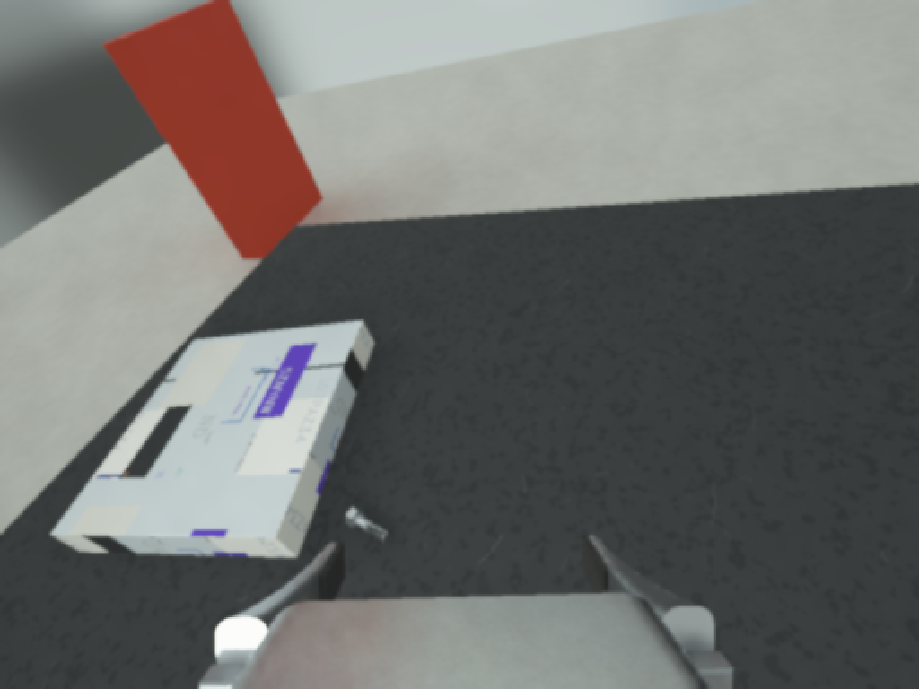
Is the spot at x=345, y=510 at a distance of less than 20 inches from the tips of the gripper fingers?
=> yes
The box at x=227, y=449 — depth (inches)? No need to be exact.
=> 16
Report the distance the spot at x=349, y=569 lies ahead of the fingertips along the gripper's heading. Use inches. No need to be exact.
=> 8
